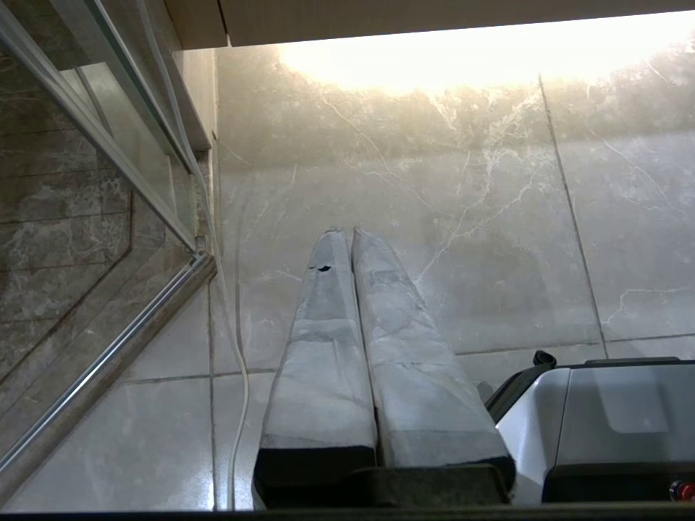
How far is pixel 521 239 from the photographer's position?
75.1cm

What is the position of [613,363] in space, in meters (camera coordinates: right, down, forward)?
(0.248, 0.097, 0.463)

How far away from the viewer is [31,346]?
0.619 m

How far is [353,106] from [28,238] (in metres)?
0.547

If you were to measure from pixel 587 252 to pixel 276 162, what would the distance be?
501 mm

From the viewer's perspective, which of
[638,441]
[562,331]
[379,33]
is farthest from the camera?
[562,331]

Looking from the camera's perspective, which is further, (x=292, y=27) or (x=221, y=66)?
(x=221, y=66)

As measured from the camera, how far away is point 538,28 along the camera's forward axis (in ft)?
2.822

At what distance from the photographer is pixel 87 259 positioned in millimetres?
661

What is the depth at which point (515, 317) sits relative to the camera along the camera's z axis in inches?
28.28

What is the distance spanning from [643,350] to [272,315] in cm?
54.5

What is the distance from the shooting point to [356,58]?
814 millimetres

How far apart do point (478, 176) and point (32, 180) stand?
2.289ft

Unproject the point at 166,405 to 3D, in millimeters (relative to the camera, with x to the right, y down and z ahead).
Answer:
(-253, 202, 630)

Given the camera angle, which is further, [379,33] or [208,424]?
[208,424]

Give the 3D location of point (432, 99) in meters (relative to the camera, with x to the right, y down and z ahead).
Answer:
(0.139, -0.269, 0.804)

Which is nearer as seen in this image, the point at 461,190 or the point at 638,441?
the point at 638,441

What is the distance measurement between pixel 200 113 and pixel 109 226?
0.725 feet

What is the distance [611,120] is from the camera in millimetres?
819

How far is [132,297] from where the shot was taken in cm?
65.0

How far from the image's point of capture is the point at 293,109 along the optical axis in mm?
778

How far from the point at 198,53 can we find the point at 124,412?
0.512 m

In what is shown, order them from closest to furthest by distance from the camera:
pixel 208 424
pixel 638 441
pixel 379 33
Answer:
pixel 638 441 → pixel 379 33 → pixel 208 424
